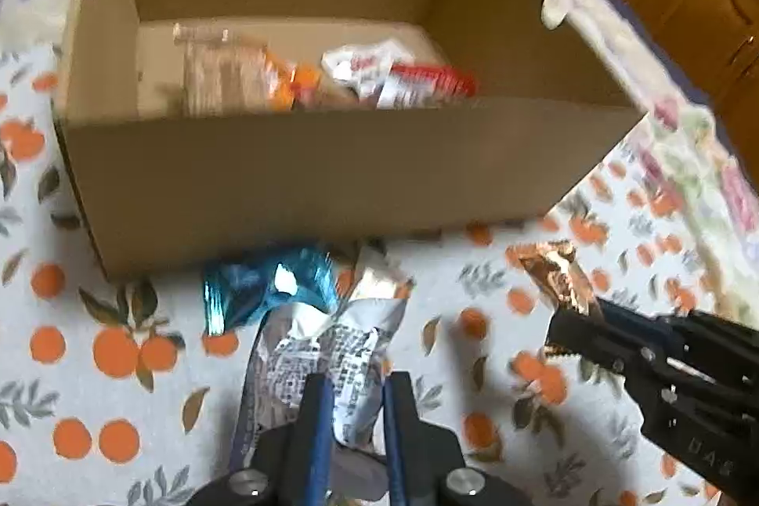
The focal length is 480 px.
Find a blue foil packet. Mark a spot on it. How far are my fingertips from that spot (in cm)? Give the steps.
Where the fingertips would meet: pixel (361, 393), depth ≈ 13.1 cm
Blue foil packet: pixel (247, 286), depth ≈ 24.5 cm
Forward = object depth - fingertip depth = 24.5 - 13.1 = 11.4 cm
Right of the fingertips ≈ -5.9 cm
Down from the fingertips ≈ -2.5 cm
Total distance = sqrt(forward^2 + right^2 + down^2) = sqrt(11.4^2 + (-5.9)^2 + (-2.5)^2) = 13.1 cm
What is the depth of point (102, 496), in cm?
18.2
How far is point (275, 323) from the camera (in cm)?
13.8
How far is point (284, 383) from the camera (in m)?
0.121
